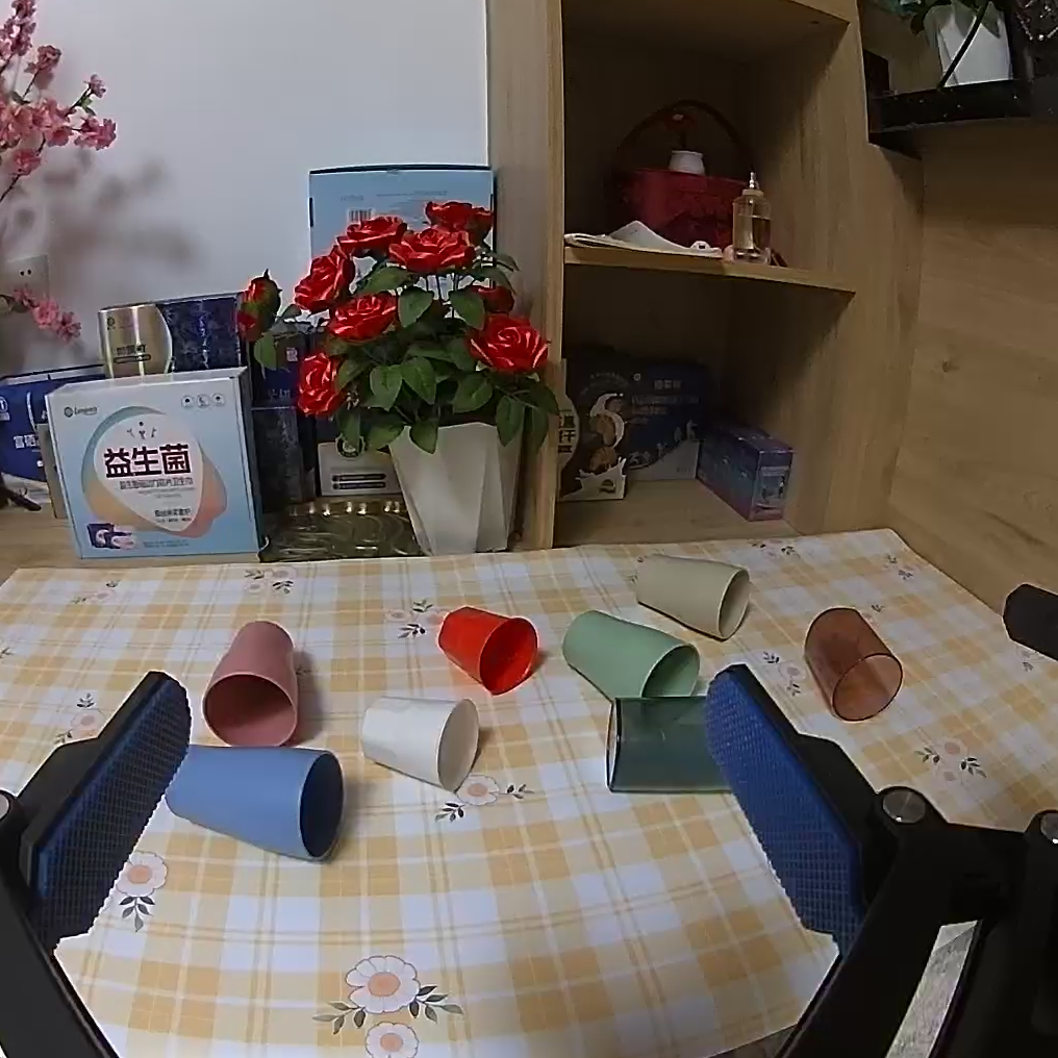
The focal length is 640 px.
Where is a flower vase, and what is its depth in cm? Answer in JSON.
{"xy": [461, 489], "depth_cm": 72.2}
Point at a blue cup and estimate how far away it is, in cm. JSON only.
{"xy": [277, 800], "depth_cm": 32.1}
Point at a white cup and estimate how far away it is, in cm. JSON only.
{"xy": [427, 739], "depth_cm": 38.6}
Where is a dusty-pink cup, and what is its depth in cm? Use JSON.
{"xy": [248, 697], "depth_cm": 45.6}
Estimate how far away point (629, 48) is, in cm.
80.6
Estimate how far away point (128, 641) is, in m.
0.56
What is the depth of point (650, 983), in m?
0.25
